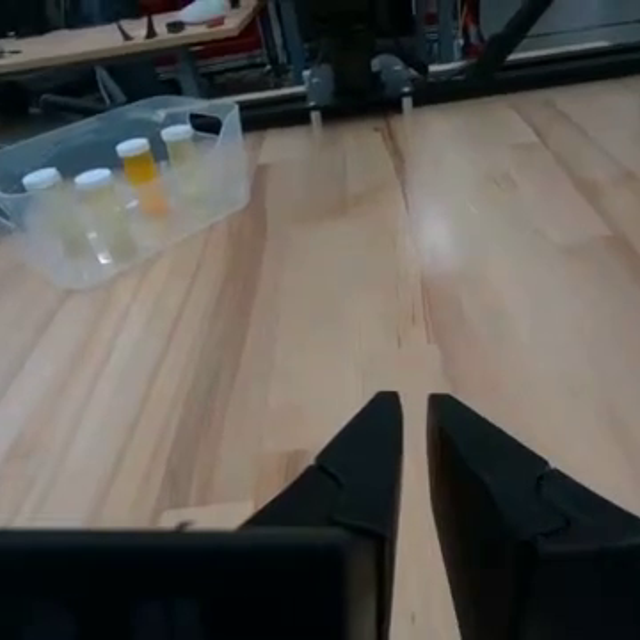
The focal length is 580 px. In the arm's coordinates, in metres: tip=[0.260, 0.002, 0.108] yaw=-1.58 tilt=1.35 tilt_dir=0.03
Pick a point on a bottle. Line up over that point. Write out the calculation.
Bottle: at (111, 237)
Spot straight below the gripper: below the image
Offset right in the image ≈ -0.221 m
Offset up in the image ≈ 0.316 m
Image right, in the arm's axes = (cos(yaw), sin(yaw)) = (cos(-1.58), sin(-1.58)) = (-0.009, -1.000)
Image up, in the arm's axes = (-sin(yaw), cos(yaw)) = (1.000, -0.009)
Move = offset right × image right + offset up × image up = -0.221 × (-0.009, -1.000) + 0.316 × (1.000, -0.009) = (0.318, 0.218) m
Target = tip + move = (0.260, 0.002) + (0.318, 0.218) = (0.578, 0.220) m
Length of the move = √(0.318² + 0.218²) = 0.386 m
Lined up before the move (within 0.02 m)? 0.386 ≥ 0.02, so no
